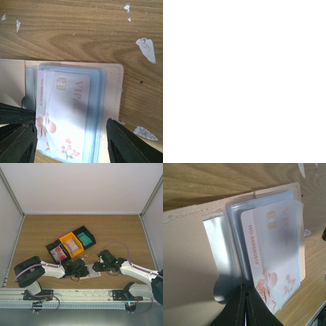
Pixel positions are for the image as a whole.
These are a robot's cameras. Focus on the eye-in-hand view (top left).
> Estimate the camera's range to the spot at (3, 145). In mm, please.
It's about 58 millimetres away.
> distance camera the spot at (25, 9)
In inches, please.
Somewhere near 5.6 inches.
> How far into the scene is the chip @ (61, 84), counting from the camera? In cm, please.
Approximately 12.4 centimetres.
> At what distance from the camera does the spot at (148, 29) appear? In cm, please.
About 10.8 centimetres from the camera.
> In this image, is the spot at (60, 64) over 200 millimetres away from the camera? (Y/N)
N
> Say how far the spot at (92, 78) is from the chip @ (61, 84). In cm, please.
About 3.0 centimetres, straight-line.
